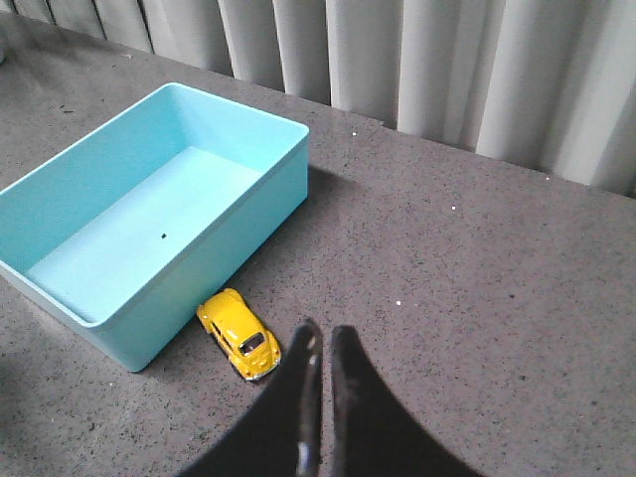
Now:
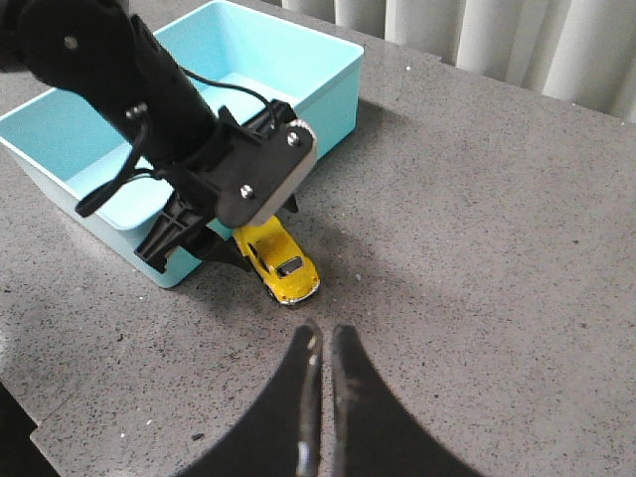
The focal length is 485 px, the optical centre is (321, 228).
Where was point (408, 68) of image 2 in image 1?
[354, 133]
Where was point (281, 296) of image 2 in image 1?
[246, 372]
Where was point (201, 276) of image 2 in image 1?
[168, 357]
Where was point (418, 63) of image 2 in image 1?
[363, 128]
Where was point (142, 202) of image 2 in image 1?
[107, 284]
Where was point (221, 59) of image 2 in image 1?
[178, 134]
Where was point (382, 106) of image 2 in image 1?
[332, 173]
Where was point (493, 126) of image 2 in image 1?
[433, 187]
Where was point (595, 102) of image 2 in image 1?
[523, 159]
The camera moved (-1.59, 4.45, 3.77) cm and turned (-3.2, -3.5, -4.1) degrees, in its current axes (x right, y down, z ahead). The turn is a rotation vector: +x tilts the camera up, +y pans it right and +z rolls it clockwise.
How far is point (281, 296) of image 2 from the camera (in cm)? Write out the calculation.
In image 1: (246, 372)
Lens distortion: small
Without the rotation = (246, 372) rotated by (3.2, 3.5, 4.1) degrees = (268, 337)
Disparity in y = 337 − 296 = 41 px
Pixels from centre = 337 − 228 = 109 px
Depth = (focal length × move down − pixels from centre × move ahead) / disparity = (485 × 4.45 − 109 × 3.77) / 41 = (2158.25 − 410.93) / 41 = 1747.32 / 41 = 42.6 cm
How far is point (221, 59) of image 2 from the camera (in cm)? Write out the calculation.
In image 1: (178, 134)
Lens distortion: small
Without the rotation = (178, 134) rotated by (3.2, 3.5, 4.1) degrees = (216, 98)
Disparity in y = 98 − 59 = 39 px
Pixels from centre = 98 − 228 = -130 px
Depth = (focal length × move down − pixels from centre × move ahead) / disparity = (485 × 4.45 − (-130) × 3.77) / 39 = (2158.25 − (-490.1)) / 39 = 2648.35 / 39 = 67.9 cm
